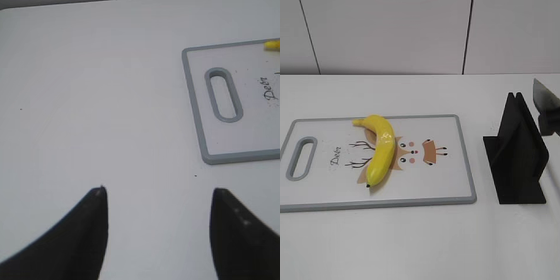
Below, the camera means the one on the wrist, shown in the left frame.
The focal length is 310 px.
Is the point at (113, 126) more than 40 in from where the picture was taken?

no

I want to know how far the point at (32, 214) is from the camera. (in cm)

37.8 cm

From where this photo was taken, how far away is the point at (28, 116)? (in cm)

47.6 cm

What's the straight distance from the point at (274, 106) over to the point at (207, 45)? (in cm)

16.2 cm

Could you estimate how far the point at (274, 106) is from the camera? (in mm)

423 mm

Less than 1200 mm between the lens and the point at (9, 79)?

yes

